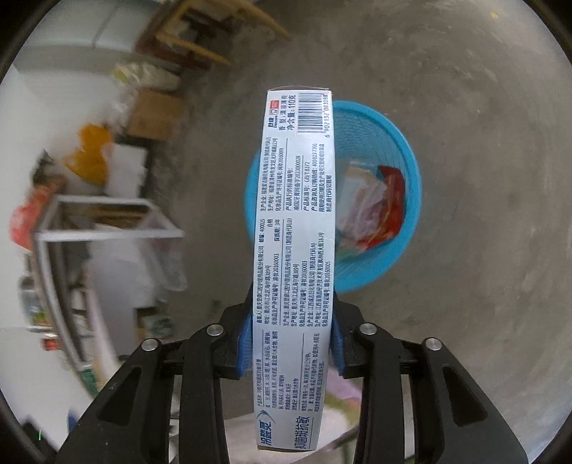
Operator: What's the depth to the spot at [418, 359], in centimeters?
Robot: Approximately 6 cm
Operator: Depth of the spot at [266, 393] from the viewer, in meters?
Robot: Approximately 0.08 m
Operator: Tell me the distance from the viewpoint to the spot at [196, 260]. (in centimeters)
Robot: Approximately 84 cm
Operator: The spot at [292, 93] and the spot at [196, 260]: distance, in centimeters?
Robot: Approximately 87 cm
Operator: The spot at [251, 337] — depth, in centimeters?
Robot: Approximately 9 cm
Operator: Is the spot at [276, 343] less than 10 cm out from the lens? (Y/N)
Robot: Y
